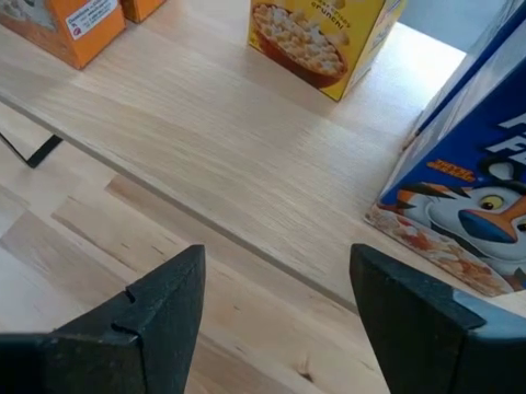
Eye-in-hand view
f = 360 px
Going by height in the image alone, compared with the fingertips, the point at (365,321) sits lower.
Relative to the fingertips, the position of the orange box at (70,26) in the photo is higher.
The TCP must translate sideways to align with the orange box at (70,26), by 104 millimetres to the left.
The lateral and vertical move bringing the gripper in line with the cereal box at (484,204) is 75 millimetres to the right and 8 millimetres up.
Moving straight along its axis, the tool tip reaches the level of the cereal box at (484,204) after 23 millimetres.
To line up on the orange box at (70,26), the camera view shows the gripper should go up.
